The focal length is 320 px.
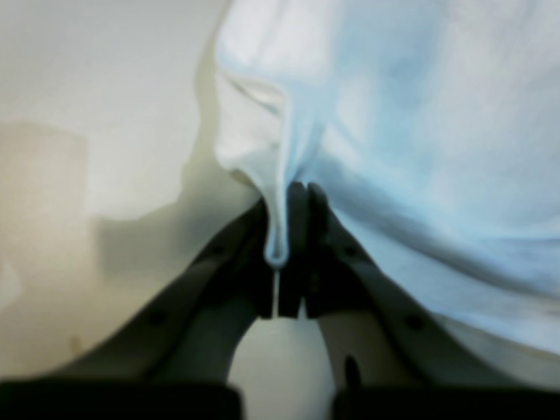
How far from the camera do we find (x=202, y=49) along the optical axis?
13.2cm

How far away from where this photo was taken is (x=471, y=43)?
0.146 meters

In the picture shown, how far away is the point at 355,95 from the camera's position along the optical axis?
144 mm

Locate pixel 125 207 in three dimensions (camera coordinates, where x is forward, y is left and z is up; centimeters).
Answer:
(13.2, 6.3, 0.1)

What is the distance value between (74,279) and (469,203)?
17.6 centimetres

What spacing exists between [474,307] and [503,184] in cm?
6.0

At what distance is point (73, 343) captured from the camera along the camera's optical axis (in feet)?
0.434

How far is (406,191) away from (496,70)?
73 mm

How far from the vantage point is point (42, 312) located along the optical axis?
0.427 feet

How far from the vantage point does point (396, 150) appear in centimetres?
14.5

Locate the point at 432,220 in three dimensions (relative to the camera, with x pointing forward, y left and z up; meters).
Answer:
(0.137, -0.068, -0.005)

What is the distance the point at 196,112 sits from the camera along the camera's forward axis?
13.4 centimetres

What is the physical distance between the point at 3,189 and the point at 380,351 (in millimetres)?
143

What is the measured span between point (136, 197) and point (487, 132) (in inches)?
6.28

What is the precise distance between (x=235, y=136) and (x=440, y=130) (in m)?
0.096

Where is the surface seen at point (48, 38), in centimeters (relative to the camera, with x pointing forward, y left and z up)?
(12.2, 8.7, 6.4)

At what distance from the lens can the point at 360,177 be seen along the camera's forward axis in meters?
0.132

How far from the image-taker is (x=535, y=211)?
0.475ft
